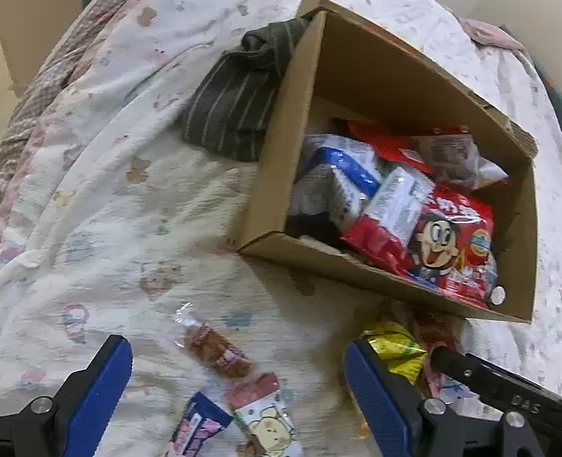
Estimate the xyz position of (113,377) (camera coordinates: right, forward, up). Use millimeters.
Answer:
(-53, 82, -48)

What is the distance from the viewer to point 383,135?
0.268m

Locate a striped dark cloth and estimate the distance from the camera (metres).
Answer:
(235,103), 0.260 metres

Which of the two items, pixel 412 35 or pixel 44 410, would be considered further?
pixel 412 35

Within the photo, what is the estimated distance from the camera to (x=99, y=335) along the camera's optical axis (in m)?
0.171

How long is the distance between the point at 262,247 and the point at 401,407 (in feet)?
0.459

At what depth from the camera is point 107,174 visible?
226 millimetres

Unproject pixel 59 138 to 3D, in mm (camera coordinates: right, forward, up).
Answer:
(-192, 222, 86)

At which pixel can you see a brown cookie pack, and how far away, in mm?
(217,351), 186 mm

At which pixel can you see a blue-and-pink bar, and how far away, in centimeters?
(181, 446), 15.2 centimeters

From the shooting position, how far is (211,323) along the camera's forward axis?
20.0 centimetres

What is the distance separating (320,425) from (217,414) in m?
0.080

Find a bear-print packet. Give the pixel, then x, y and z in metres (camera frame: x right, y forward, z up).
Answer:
(276, 435), at (0.001, 0.176, -0.136)

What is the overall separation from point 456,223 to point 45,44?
2.875 ft

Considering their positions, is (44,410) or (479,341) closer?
(44,410)

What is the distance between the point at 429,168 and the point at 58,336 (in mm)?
320

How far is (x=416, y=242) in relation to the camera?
0.751ft

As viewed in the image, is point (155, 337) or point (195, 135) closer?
point (155, 337)

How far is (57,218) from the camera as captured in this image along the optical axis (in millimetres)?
203

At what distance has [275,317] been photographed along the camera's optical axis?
220 millimetres

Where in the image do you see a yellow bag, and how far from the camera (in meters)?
(394, 346), 0.185 meters

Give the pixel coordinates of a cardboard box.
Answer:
(521, 232)

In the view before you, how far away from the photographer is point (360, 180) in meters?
0.221
